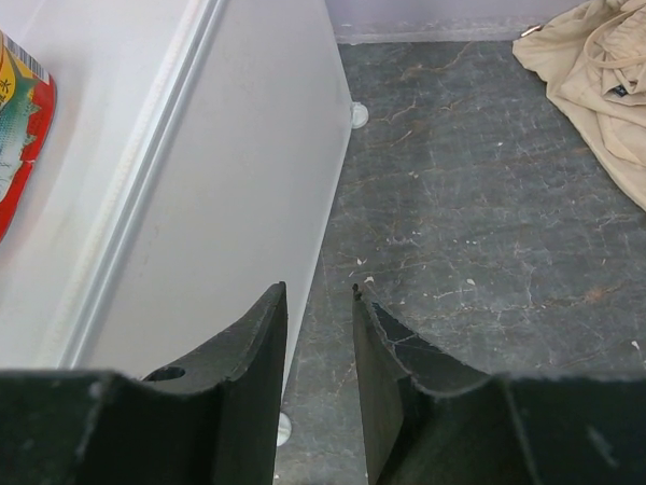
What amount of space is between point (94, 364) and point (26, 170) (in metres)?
0.121

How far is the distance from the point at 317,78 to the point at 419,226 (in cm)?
20.2

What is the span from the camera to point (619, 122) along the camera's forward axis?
46.4 cm

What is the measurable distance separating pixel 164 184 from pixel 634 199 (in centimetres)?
46.2

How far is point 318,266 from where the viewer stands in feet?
1.667

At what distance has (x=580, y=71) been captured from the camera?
0.492m

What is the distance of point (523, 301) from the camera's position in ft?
1.438

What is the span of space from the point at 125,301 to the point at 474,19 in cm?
55.4

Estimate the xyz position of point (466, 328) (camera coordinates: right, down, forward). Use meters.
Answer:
(0.152, 0.091, 0.443)

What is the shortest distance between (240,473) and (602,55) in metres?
0.590

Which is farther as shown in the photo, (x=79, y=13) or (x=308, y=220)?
(x=308, y=220)

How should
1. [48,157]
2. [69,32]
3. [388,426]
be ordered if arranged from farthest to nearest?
1. [69,32]
2. [48,157]
3. [388,426]

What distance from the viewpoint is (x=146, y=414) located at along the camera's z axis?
0.037m

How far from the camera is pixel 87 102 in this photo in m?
0.251

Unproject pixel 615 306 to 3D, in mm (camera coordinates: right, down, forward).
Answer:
(293, 64, 415)

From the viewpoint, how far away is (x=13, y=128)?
0.229 m

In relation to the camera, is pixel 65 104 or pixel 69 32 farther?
pixel 69 32

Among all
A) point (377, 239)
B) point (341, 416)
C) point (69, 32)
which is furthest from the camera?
point (377, 239)

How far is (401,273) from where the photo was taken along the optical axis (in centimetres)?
48.1

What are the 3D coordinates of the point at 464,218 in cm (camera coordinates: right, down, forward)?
(16.4, -2.8, 48.6)

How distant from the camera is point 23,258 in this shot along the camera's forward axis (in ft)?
0.714

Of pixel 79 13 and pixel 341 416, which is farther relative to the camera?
pixel 341 416

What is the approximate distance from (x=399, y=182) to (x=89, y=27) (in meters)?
0.355
